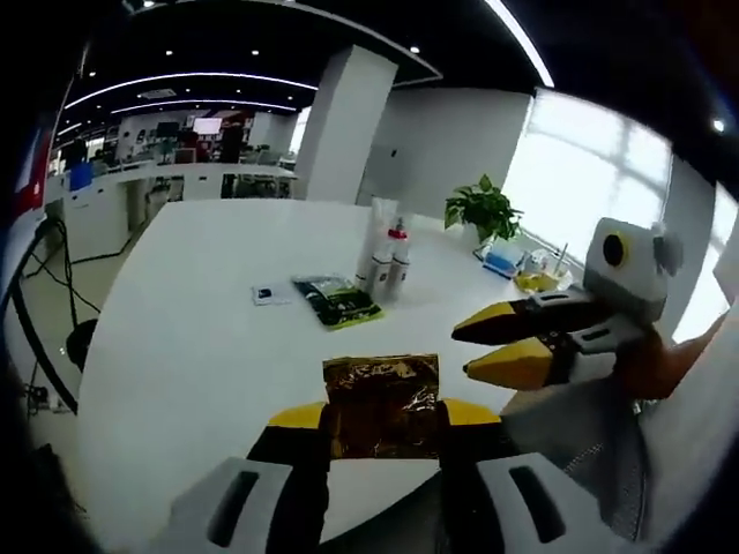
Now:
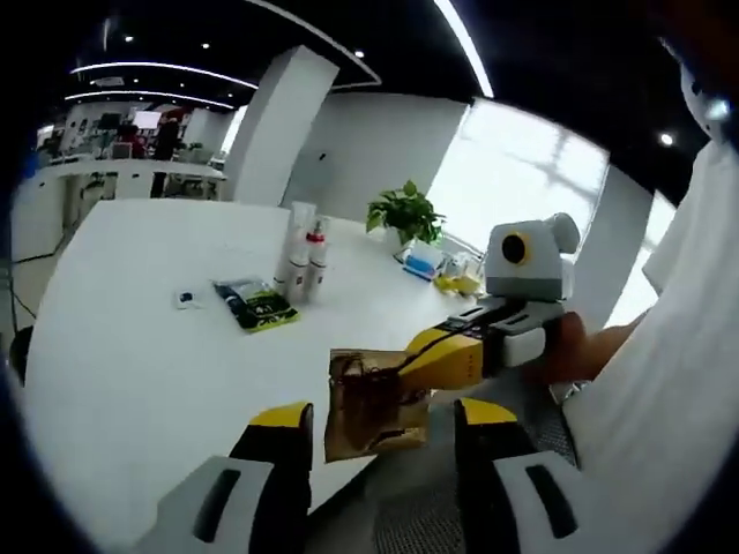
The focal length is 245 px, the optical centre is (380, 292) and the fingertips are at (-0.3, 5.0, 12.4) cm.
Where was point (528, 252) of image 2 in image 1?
[626, 255]
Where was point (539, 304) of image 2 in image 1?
[624, 318]
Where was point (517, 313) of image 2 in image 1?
[599, 324]
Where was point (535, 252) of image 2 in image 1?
[633, 257]
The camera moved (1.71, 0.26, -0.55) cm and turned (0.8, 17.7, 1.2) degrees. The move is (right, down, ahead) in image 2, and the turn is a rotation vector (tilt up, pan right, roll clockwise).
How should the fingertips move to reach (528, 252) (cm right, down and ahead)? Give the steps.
In image 1: (626, 255)
Lens distortion: too large to triangulate
Depth ~ 16.8 cm
Right of the camera ~ 11.8 cm
Down from the camera ~ -3.2 cm
Offset = (right, down, depth) - fingertips = (11.8, -3.2, 16.8) - (-0.3, 5.0, 12.4) = (12.1, -8.2, 4.4) cm
If I closed now, would that point be between the fingertips? no
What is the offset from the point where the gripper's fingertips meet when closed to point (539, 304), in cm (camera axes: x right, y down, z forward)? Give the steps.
In image 1: (624, 318)
Lens distortion: too large to triangulate
Depth ~ 16.5 cm
Right of the camera ~ 12.7 cm
Down from the camera ~ 0.9 cm
Offset = (right, down, depth) - fingertips = (12.7, 0.9, 16.5) - (-0.3, 5.0, 12.4) = (13.0, -4.1, 4.1) cm
If I closed now, would that point be between the fingertips? no
